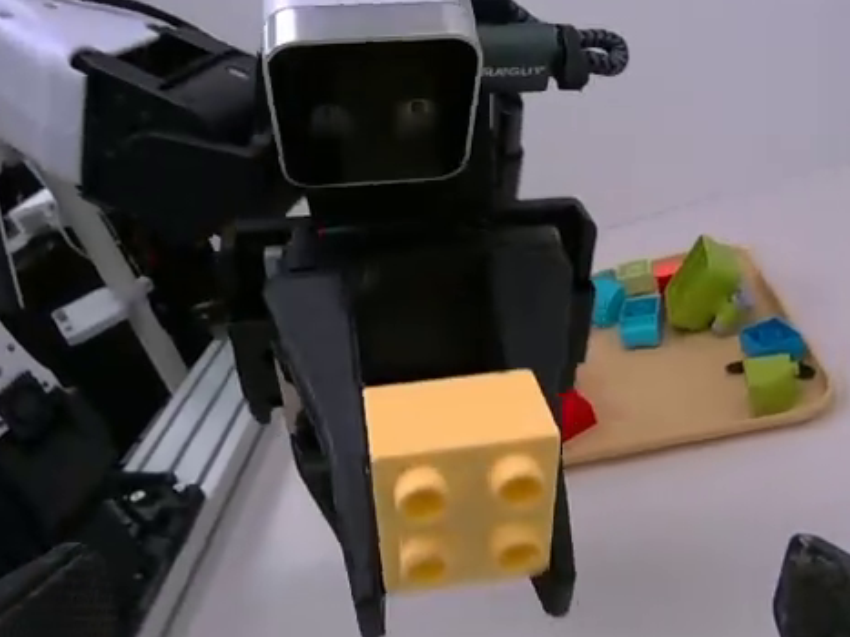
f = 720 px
How far are the tips of the gripper jaws from the yellow block? Tell me briefly.
Answer: Distance is 1.0 inches.
